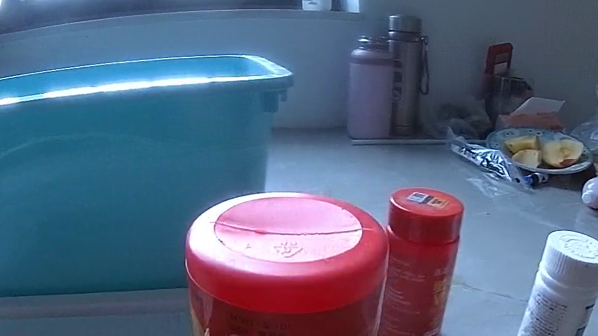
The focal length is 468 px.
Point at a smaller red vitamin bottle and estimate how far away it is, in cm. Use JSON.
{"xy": [421, 275], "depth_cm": 29.0}
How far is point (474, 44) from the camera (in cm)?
89.4
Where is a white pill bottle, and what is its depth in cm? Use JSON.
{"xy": [560, 300], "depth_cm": 26.9}
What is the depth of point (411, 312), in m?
0.303
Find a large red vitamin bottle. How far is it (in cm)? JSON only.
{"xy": [286, 332], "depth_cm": 9.4}
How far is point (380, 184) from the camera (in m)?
0.633
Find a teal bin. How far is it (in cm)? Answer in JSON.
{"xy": [90, 176], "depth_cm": 30.4}
